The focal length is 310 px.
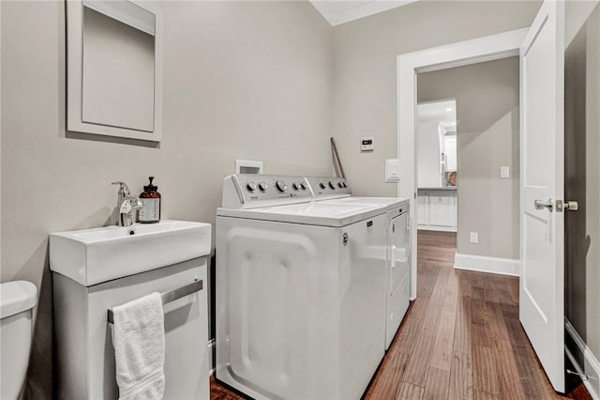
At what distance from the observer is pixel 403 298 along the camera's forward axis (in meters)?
2.12

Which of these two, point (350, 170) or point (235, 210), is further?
point (350, 170)

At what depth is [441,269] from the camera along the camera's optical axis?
345 centimetres

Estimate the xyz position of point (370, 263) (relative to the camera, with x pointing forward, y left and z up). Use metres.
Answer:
(1.40, -0.32, -0.29)

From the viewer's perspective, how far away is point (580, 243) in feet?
5.24

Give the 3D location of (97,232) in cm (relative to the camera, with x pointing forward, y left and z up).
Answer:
(109, 72, -12)

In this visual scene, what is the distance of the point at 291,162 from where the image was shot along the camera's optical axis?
7.56 ft

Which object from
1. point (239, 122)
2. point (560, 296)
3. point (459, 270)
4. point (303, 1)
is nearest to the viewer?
point (560, 296)

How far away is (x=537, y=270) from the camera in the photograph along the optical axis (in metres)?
1.69

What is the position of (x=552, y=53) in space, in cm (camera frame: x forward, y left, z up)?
(146, -121, 70)

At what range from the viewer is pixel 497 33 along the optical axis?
2.24m

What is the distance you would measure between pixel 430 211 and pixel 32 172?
630 cm

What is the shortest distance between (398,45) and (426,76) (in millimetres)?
1399

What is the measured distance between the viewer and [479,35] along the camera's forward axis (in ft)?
7.55

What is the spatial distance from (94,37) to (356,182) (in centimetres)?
214

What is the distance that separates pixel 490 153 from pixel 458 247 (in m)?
1.09

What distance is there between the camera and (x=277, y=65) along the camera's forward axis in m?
2.15

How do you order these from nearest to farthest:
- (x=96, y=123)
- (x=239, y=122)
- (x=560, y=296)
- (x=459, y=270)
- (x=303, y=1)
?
(x=96, y=123) < (x=560, y=296) < (x=239, y=122) < (x=303, y=1) < (x=459, y=270)

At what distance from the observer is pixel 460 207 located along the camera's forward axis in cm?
351

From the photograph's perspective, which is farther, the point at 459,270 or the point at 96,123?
the point at 459,270

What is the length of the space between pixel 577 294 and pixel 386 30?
91.6 inches

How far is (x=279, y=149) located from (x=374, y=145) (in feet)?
3.14

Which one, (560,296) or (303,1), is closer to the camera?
(560,296)
